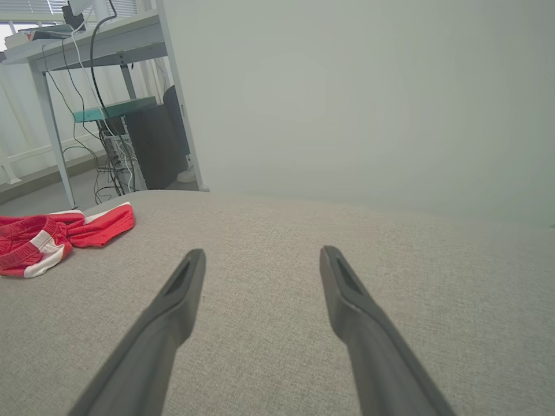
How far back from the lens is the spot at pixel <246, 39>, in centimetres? 74.6 centimetres
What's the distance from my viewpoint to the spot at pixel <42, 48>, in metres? 1.042 metres
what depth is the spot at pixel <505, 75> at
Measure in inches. 22.5 inches
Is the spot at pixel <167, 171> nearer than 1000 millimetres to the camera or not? no
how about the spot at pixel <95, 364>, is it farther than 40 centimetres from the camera no
